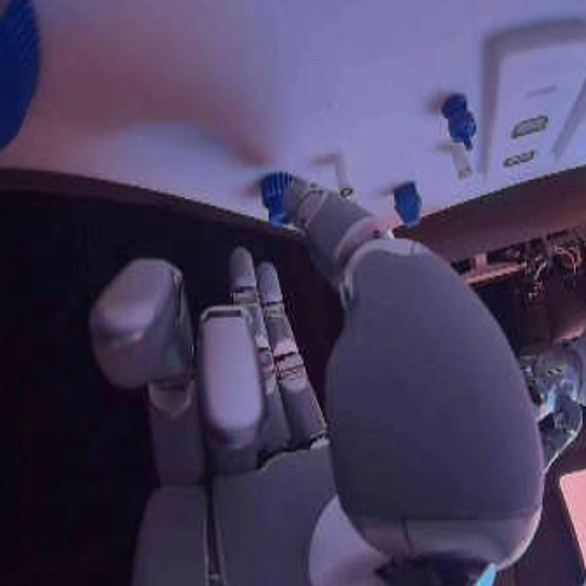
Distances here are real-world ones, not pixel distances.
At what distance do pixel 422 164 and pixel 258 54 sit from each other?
12.0 centimetres

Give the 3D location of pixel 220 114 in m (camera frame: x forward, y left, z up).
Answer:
(0.085, 0.031, 0.058)

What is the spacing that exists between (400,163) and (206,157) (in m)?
0.114

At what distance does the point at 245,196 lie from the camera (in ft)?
0.471

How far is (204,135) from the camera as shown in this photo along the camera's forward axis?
93mm

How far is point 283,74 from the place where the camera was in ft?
0.240

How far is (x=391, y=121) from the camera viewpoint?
0.323 ft

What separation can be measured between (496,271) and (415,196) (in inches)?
56.61

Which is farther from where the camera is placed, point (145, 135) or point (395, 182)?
point (395, 182)

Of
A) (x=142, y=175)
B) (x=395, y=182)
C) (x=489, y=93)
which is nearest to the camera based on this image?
(x=489, y=93)

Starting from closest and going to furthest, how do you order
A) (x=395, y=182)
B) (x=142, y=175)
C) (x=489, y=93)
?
(x=489, y=93)
(x=142, y=175)
(x=395, y=182)

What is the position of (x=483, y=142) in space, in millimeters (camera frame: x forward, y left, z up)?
(104, -116, 80)

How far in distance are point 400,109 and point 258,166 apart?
75mm

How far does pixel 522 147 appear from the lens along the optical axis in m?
0.094

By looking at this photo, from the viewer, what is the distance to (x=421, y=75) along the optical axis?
7.2 cm

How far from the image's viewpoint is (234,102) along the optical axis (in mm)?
81

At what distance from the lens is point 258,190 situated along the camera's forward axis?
141 mm

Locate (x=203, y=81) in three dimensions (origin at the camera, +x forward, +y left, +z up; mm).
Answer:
(70, 34, 60)

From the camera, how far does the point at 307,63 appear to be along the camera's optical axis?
7.0 cm

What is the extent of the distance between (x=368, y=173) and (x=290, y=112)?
0.071 metres

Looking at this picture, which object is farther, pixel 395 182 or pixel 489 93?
pixel 395 182

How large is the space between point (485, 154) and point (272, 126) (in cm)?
13.8
